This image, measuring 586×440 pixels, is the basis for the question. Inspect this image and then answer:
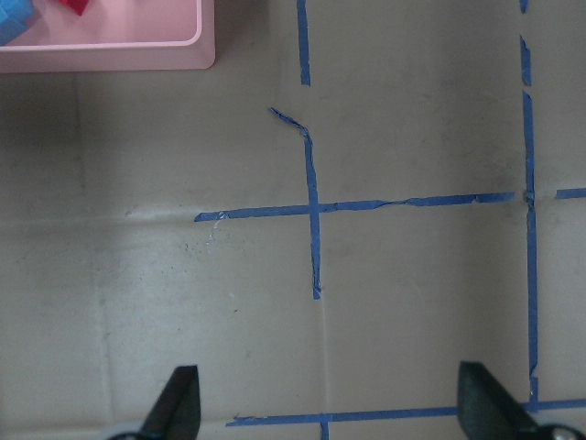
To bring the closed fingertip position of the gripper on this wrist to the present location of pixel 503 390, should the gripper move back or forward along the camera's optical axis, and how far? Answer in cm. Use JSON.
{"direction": "back", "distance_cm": 3.6}

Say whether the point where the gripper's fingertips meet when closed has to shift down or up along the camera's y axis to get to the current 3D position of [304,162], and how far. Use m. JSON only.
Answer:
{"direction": "up", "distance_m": 0.121}

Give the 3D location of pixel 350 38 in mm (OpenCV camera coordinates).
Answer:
(59, -195, 457)

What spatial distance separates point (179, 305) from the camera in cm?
48.1

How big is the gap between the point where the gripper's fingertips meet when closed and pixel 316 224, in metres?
0.316

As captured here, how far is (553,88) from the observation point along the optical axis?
1.499 ft

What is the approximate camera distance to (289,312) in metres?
0.479

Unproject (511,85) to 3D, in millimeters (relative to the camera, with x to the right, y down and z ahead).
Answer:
(233, -145, 457)

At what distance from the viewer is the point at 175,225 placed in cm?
47.4

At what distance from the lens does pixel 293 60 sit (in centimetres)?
45.9

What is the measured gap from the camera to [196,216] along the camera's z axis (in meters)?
0.473

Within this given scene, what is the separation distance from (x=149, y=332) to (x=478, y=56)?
472 mm

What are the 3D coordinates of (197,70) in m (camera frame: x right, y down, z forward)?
(-0.106, -0.163, 0.462)

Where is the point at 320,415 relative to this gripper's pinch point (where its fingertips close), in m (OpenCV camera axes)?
(0.018, 0.166, 0.327)

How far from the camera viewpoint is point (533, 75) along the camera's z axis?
456 millimetres

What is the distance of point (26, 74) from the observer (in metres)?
0.465

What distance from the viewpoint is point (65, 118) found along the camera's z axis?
0.468 m

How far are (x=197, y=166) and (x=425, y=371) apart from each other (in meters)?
0.344

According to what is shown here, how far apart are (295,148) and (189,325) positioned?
0.232m

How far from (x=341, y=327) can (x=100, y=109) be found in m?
0.361

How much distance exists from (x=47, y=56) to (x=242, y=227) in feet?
0.817

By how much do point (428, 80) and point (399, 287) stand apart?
228 mm
